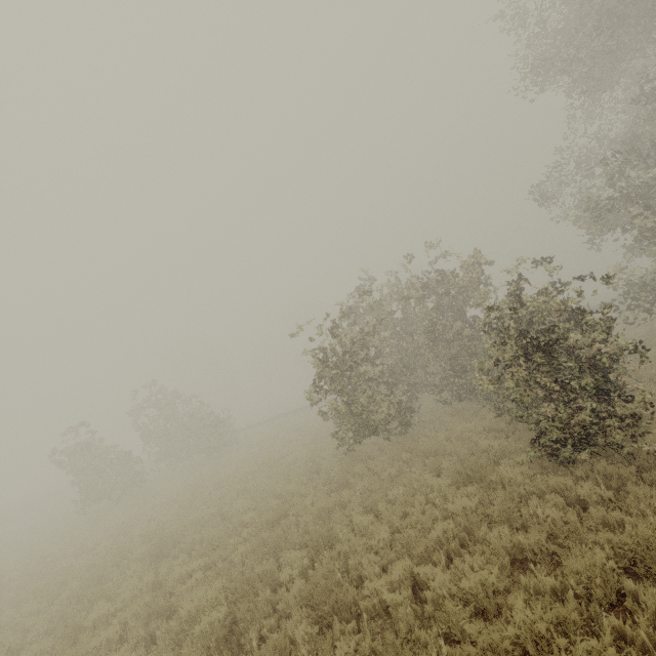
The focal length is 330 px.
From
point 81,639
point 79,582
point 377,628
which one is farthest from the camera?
point 79,582

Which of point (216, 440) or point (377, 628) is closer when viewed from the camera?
point (377, 628)

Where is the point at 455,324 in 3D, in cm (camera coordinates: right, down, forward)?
(510, -14, 1310)

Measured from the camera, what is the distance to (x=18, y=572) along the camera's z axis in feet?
44.2

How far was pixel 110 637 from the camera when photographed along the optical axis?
6.86m

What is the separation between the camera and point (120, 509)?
19.7m

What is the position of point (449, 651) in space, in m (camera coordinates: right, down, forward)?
(1.56, 4.14, 4.20)

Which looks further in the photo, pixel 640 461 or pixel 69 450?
pixel 69 450

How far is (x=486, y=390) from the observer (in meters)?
6.56

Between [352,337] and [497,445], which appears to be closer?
[497,445]

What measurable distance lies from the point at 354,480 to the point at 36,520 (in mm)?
31075

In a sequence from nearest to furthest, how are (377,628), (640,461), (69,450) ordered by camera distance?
(377,628) < (640,461) < (69,450)

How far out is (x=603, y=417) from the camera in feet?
22.5

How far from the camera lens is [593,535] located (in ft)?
15.9

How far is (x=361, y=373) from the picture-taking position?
11406 mm

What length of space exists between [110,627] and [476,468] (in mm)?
8969

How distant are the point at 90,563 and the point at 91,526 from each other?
614 centimetres

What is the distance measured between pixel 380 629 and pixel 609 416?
5.78 metres

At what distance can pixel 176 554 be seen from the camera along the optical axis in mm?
9953

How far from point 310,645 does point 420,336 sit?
10469 millimetres

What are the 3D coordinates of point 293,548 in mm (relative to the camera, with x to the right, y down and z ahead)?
(-858, 5519, 8195)

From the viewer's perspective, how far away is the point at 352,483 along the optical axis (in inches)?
420
